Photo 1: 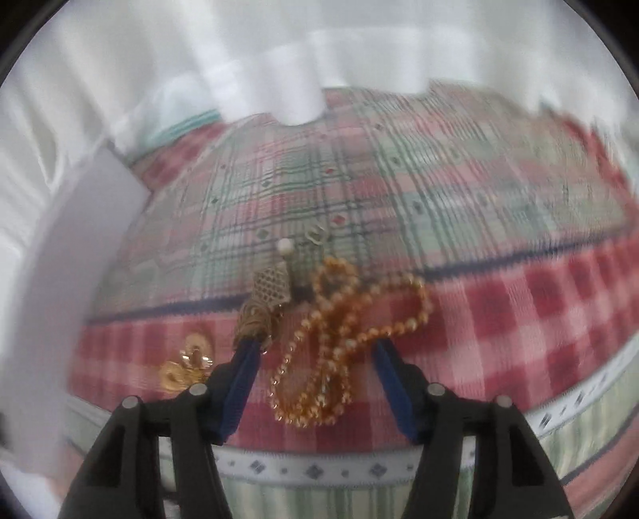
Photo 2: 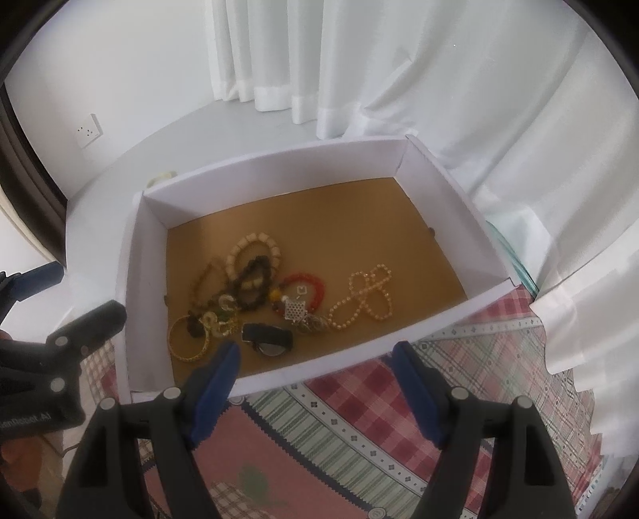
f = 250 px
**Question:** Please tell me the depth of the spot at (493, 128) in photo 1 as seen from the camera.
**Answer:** 18.1cm from the camera.

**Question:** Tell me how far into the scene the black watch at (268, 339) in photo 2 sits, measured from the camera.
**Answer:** I'd say 24.9cm.

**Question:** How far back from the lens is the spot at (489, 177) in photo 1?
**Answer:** 15.7cm.

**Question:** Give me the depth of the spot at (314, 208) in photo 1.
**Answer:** About 18.0cm.

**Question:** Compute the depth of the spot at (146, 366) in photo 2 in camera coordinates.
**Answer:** Maybe 21.9cm.

